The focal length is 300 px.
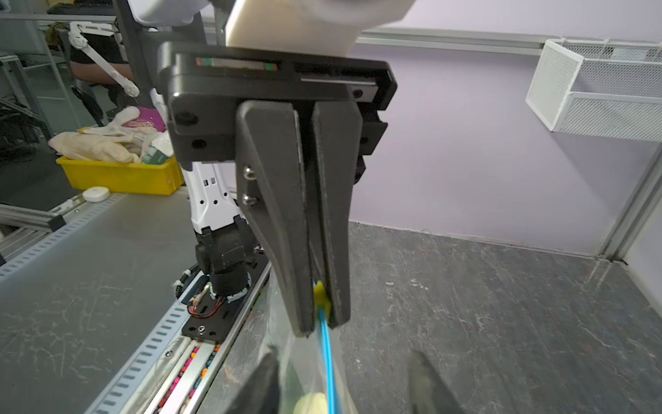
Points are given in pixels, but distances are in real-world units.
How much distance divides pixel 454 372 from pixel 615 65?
0.55 meters

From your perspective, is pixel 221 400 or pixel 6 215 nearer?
pixel 221 400

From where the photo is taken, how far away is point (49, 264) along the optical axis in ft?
2.03

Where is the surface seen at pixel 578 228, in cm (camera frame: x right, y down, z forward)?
(56.3, 4.4, 66.6)

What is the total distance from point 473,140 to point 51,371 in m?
0.81

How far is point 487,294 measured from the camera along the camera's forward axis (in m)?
0.56

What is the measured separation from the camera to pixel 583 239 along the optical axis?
2.211ft

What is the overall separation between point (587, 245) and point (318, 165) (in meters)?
0.83

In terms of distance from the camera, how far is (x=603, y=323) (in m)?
0.51

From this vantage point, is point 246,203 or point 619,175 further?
point 619,175

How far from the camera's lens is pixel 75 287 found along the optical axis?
0.57 meters

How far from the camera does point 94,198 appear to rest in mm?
785

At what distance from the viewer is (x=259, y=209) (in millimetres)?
150

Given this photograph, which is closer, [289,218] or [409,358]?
[289,218]

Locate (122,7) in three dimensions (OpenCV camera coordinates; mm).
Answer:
(-240, -215, 351)

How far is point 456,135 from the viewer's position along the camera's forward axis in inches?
25.18

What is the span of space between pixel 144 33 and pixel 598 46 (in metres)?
0.69
